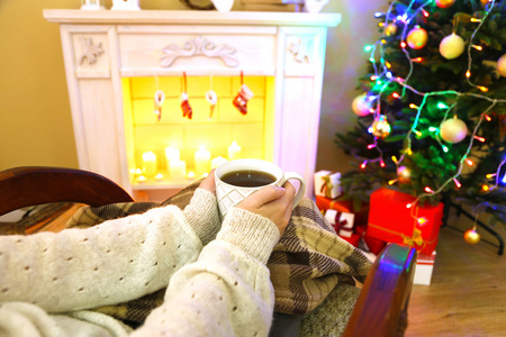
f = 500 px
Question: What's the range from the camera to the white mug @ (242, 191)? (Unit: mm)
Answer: 770

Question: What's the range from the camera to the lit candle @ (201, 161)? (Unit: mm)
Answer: 1735

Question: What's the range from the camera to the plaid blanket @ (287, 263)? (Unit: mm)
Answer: 786

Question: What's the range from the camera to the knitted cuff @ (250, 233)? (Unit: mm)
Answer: 731

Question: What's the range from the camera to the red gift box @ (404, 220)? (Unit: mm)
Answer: 1472

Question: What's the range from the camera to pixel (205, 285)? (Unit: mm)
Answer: 650

